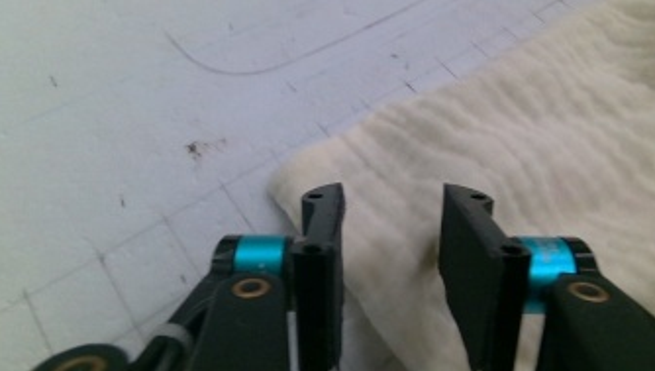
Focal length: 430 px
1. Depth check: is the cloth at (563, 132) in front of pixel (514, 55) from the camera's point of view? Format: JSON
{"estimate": true}
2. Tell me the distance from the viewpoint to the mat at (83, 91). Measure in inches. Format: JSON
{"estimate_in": 6.0}
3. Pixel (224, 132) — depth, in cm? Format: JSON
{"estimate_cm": 14.8}
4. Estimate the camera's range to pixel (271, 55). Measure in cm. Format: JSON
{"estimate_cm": 16.7}
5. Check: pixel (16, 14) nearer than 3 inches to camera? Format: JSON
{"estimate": false}
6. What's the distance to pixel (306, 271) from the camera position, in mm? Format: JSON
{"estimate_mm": 73}
